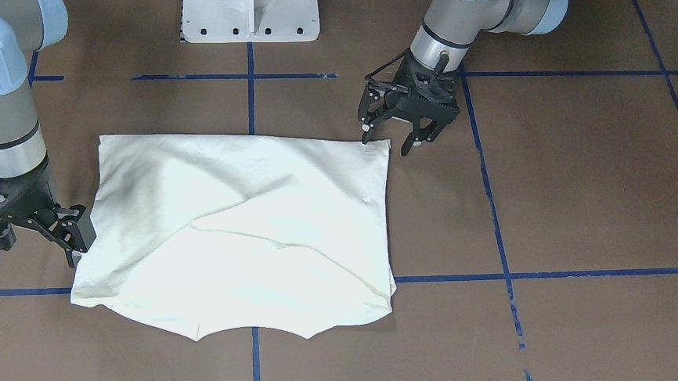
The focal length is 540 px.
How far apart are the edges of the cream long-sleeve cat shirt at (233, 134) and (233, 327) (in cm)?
32.3
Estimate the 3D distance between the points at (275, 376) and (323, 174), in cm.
32.5
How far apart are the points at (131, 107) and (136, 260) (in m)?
0.30
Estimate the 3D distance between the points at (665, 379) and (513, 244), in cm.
28.6
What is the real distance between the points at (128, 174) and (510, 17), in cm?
60.9
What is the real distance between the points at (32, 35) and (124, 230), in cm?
31.9
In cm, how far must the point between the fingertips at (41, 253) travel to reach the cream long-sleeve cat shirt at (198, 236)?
22.1
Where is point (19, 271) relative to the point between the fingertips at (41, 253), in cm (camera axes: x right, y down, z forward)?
-8.4, 3.5, 10.8
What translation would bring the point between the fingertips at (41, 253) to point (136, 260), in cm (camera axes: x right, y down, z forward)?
9.4, 2.0, 11.0
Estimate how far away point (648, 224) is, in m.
0.91
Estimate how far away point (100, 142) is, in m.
0.91
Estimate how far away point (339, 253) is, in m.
0.85
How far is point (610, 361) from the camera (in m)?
0.81
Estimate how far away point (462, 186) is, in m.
0.92
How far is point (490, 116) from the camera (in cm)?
98.7
